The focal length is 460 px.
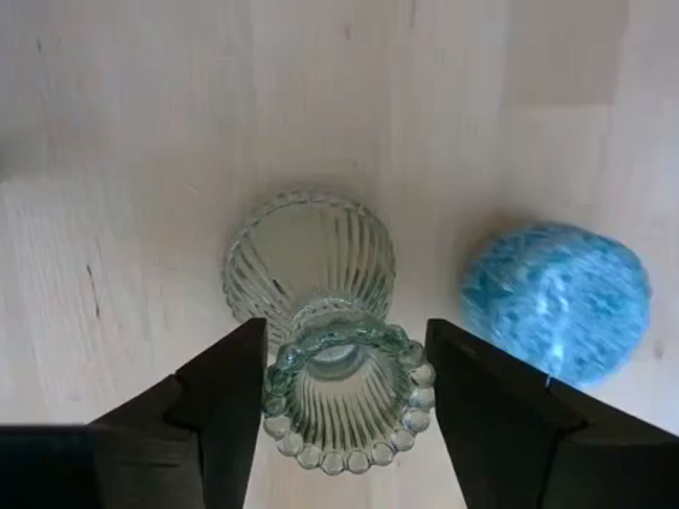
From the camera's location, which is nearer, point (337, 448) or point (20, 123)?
point (337, 448)

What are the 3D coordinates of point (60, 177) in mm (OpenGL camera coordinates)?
(-102, 28, -159)

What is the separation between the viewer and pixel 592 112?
0.623 ft

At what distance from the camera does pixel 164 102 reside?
15.9cm

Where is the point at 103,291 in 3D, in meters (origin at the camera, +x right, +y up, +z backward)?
(-0.093, -0.015, -0.173)

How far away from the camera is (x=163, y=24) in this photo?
0.15m

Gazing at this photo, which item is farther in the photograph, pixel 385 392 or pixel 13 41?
pixel 13 41

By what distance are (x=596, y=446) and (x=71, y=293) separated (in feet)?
0.58

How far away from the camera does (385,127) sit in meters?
0.18

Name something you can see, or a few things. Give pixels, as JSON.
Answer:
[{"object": "clear glass holder", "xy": [335, 381]}]

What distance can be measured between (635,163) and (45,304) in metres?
0.25

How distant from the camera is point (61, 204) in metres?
0.16

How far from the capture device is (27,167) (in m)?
0.16

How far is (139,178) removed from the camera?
16.4cm

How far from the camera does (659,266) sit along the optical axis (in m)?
0.21

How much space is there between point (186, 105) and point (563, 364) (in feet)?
0.54

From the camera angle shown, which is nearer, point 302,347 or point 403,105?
point 302,347

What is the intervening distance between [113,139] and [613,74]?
0.631ft
